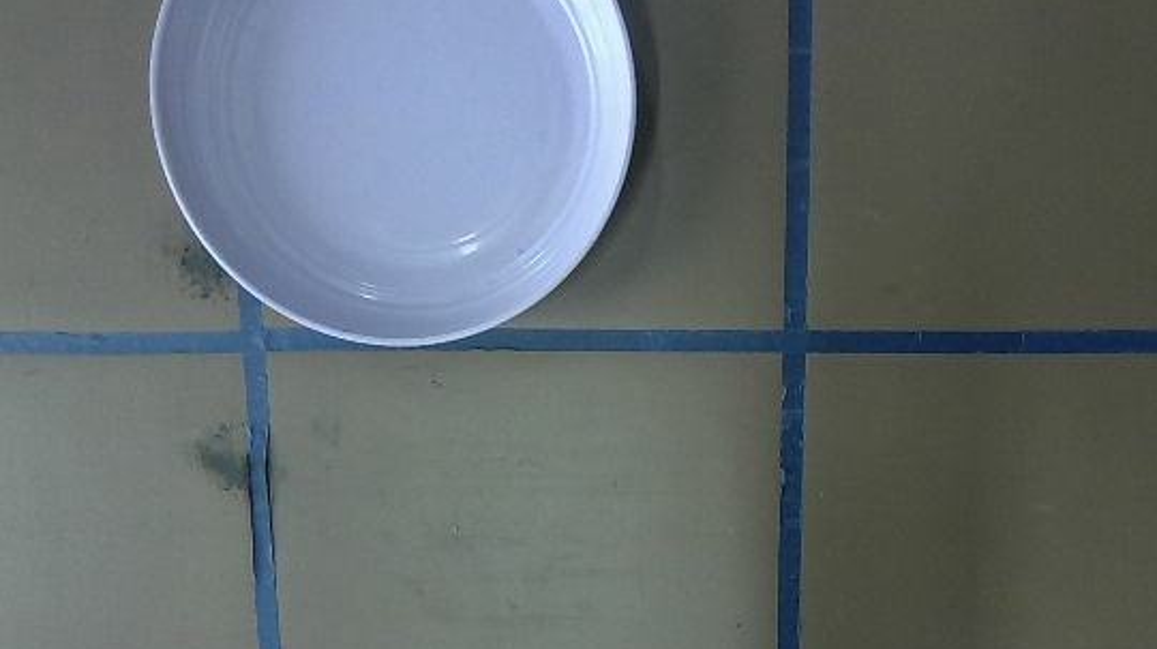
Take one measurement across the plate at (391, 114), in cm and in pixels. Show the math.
Actual size ≈ 19.8 cm
Opposite edges: (151, 117), (635, 117)
Size in the image = 635 − 151 = 484 px
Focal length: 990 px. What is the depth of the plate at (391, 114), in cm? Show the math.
Distance from the camera = focal length × actual size / size in the image = 990 × 19.8 / 484 = 40.5 cm
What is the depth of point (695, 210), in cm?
42.4
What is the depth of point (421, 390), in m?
0.441
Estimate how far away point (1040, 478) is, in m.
0.434
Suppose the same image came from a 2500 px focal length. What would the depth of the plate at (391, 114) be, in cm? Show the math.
Distance from the camera = focal length × actual size / size in the image = 2500 × 19.8 / 484 = 102.3 cm
